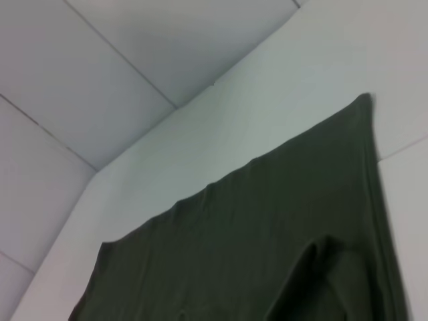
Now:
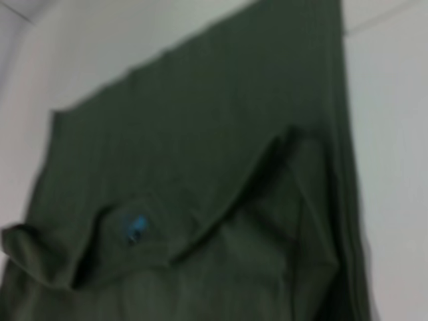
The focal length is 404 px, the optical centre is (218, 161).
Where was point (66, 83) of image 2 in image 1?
[120, 218]
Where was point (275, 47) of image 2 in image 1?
[313, 173]
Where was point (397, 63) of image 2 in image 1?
out of view
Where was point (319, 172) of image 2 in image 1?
[359, 283]
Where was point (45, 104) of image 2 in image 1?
[98, 238]
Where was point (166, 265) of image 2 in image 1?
out of view
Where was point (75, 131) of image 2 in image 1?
[120, 261]
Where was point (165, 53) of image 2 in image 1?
[212, 185]
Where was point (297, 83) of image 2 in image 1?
[335, 202]
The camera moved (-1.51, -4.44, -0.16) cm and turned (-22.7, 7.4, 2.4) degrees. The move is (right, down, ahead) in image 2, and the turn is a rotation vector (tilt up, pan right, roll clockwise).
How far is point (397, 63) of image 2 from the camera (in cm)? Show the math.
In image 1: out of view, so can't triangulate
Depth ~ 31.3 cm
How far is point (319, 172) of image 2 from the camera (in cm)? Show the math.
In image 1: (359, 283)
Lens distortion: small
Without the rotation = (359, 283) rotated by (22.7, -7.4, -2.4) degrees = (300, 113)
Parallax in y = 113 - 172 = -59 px
Pixels from centre = 113 - 161 = -48 px
Depth = (focal length * move down - pixels from centre * move ahead) / parallax = (404 * (-4.44) - (-48) * (-0.16)) / (-59) = (-1793.76 - 7.68) / (-59) = -1801.44 / (-59) = 30.5 cm
